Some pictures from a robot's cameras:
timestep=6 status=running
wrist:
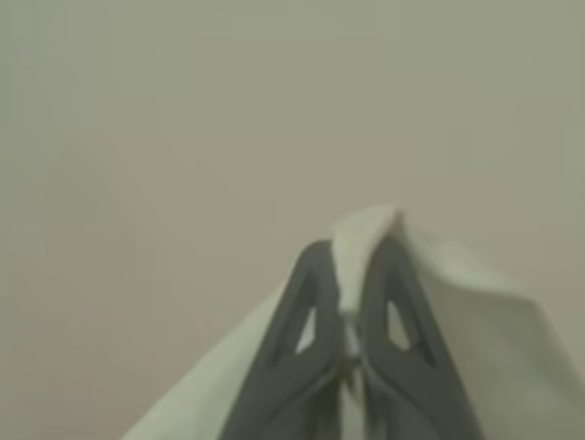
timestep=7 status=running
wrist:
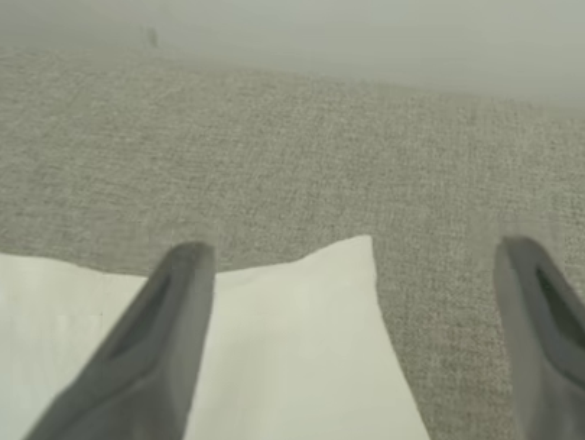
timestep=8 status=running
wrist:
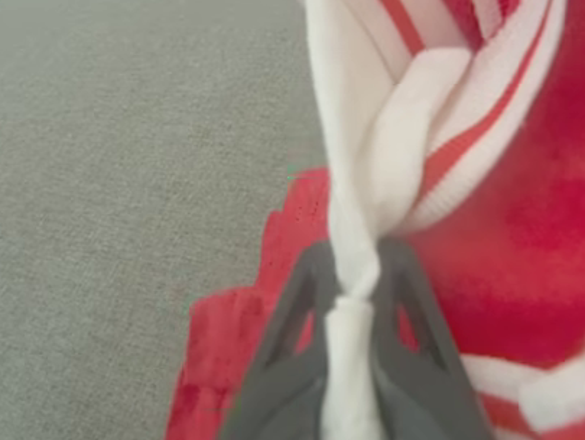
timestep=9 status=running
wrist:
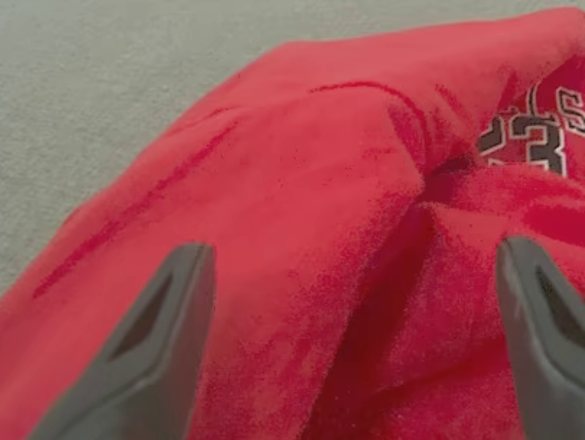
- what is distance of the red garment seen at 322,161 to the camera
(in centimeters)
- 15.5 centimeters
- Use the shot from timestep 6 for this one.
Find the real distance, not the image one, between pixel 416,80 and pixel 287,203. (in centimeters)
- 7.8 centimeters
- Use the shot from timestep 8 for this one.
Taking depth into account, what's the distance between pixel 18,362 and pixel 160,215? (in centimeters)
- 8.1 centimeters
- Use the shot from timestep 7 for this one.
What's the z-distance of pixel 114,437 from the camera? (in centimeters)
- 7.8 centimeters
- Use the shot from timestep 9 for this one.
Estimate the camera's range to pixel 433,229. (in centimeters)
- 15.0 centimeters
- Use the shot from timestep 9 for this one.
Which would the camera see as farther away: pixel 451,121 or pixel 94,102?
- pixel 94,102
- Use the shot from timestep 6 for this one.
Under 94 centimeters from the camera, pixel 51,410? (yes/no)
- yes
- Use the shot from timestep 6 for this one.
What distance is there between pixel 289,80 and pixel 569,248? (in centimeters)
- 13.7 centimeters
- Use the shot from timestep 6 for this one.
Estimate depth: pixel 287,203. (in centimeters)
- 31.8 centimeters
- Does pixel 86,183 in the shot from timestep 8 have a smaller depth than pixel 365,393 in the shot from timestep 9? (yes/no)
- no
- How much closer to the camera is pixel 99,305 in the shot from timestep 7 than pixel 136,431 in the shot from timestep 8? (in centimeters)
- 8.9 centimeters
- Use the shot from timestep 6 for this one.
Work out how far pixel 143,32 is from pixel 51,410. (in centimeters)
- 20.0 centimeters
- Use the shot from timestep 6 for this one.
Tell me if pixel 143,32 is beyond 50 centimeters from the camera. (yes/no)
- no
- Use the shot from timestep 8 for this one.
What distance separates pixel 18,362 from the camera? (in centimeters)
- 29.7 centimeters
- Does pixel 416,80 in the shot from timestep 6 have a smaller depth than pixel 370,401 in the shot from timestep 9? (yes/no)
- no
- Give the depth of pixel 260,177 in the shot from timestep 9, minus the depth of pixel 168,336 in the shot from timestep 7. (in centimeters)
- 7.2 centimeters
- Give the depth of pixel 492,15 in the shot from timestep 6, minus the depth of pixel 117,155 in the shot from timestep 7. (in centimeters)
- 8.1 centimeters
